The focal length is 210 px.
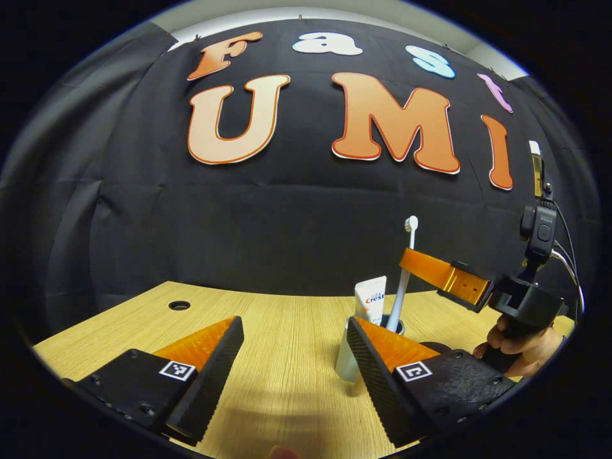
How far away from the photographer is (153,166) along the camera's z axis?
492 mm

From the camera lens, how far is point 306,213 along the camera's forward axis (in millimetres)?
513

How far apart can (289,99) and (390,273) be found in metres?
0.624

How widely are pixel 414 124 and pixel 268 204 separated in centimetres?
49.6

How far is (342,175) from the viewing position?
494mm

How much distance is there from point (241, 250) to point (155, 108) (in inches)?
26.88

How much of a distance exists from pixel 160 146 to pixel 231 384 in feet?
2.405

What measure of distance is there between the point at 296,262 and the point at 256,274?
0.119m

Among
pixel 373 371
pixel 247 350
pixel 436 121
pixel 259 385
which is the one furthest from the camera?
pixel 436 121

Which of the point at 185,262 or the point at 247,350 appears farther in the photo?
the point at 185,262

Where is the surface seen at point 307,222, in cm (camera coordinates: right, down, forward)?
(0.4, -1.9, 51.7)

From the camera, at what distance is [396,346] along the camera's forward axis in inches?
3.70

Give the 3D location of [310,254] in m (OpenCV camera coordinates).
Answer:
(0.011, 0.073, 0.531)

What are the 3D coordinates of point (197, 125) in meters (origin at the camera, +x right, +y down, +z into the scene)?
(-0.319, -0.359, 0.476)

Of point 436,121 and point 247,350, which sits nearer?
point 247,350

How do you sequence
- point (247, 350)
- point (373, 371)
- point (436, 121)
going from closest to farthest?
point (373, 371) → point (247, 350) → point (436, 121)

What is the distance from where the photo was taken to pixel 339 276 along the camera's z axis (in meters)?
0.540

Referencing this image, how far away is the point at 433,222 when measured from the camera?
0.498 m

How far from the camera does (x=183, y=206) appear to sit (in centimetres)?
51.7

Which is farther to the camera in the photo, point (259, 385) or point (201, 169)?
point (201, 169)

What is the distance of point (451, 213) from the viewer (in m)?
0.493

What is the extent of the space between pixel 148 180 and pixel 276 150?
17.06 inches

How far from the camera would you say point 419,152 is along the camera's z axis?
46.9cm
